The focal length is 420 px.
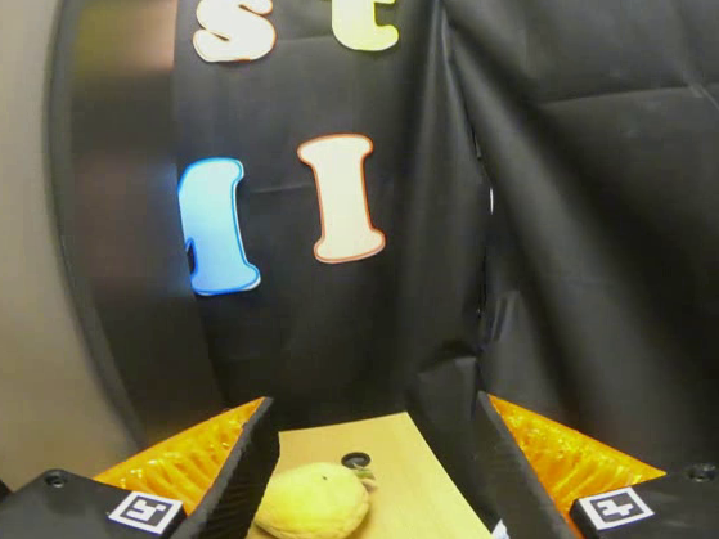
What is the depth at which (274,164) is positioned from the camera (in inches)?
32.01

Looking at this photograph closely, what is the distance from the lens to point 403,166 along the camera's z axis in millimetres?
929

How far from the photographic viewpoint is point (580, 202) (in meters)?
0.646

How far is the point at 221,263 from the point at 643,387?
807 millimetres

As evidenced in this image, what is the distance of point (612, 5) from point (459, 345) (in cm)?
87.9

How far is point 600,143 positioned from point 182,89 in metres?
0.804

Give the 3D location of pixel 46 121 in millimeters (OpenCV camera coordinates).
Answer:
(-223, -111, 210)

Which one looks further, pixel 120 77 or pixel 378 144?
pixel 378 144

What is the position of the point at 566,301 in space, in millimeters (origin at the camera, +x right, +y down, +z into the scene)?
(382, 75, 694)

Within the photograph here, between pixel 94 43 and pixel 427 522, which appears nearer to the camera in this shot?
pixel 94 43

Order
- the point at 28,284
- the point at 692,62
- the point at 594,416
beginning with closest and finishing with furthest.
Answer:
the point at 28,284, the point at 692,62, the point at 594,416

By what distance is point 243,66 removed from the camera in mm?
760

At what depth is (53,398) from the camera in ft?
0.709

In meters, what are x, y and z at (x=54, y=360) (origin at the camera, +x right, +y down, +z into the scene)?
(-0.215, 0.079, 0.226)

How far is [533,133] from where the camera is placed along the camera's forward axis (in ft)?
2.338

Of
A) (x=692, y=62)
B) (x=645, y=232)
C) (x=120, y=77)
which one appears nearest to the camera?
(x=120, y=77)

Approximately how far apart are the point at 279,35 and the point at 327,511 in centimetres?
102.8

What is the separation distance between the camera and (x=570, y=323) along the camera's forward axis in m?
0.688

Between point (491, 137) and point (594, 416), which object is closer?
point (594, 416)

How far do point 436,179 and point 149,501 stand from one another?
94.9 cm

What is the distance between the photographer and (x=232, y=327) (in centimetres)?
82.7

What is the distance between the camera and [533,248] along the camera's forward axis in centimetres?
76.1

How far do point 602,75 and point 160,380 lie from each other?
30.53 inches
